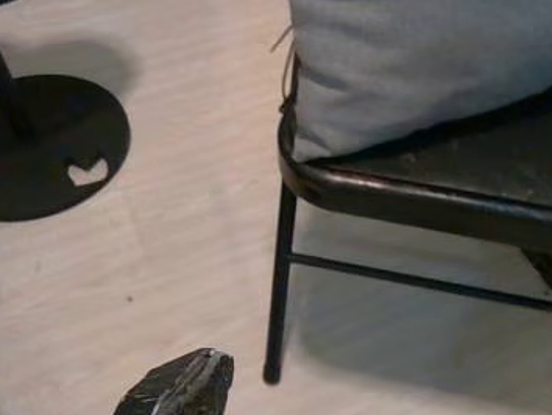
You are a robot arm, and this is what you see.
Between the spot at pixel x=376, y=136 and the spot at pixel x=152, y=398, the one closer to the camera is the spot at pixel x=152, y=398.
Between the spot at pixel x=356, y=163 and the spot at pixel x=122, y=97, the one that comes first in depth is the spot at pixel x=356, y=163.
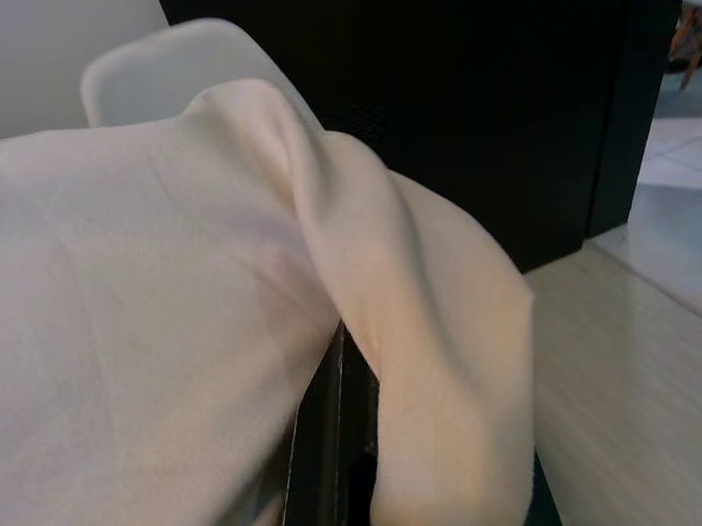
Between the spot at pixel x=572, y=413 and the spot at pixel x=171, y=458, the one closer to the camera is the spot at pixel x=171, y=458.
